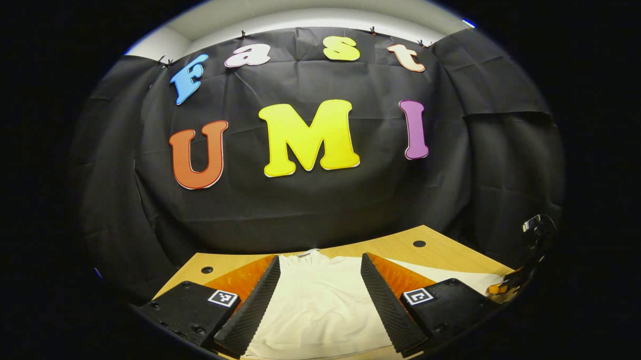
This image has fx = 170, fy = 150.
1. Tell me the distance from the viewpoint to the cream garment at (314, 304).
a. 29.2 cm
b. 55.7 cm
a
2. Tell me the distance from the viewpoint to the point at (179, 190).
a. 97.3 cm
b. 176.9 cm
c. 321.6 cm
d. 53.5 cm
d
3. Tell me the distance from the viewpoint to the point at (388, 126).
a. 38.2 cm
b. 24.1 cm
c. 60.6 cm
c
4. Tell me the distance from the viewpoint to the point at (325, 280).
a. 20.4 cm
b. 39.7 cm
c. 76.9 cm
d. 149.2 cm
b
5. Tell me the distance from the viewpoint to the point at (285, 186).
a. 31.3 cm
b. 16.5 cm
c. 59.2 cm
c
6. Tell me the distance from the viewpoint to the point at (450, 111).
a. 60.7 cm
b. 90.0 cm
a
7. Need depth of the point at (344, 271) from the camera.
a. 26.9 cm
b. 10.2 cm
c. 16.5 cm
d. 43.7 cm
d
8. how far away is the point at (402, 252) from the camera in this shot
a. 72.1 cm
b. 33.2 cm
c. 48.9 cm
c
